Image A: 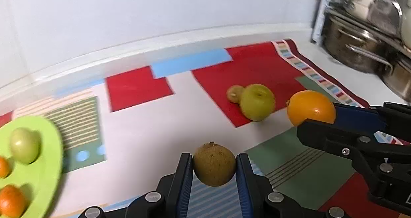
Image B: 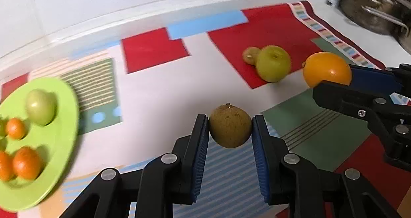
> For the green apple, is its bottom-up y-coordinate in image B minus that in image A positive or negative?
Positive.
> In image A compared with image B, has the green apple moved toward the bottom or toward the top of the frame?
Toward the bottom.
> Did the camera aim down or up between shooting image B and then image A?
Up.
